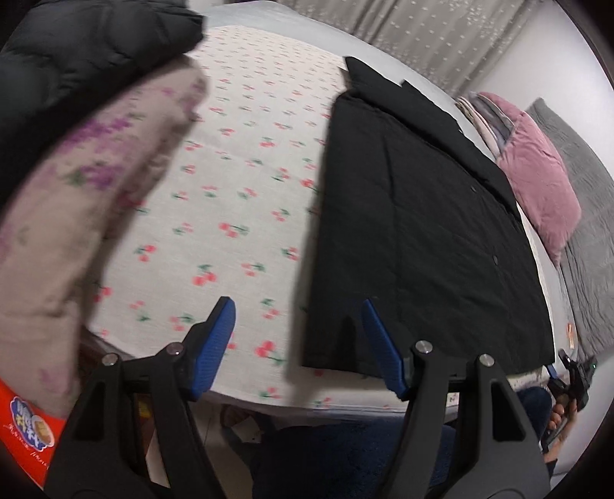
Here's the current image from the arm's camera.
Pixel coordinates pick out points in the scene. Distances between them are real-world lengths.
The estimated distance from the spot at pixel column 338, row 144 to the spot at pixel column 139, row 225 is 22.4 cm.
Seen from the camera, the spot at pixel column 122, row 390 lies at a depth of 5.0 cm.
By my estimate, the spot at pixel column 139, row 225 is 15.2 cm from the camera.
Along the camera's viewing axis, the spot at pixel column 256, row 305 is 15.7 cm out.
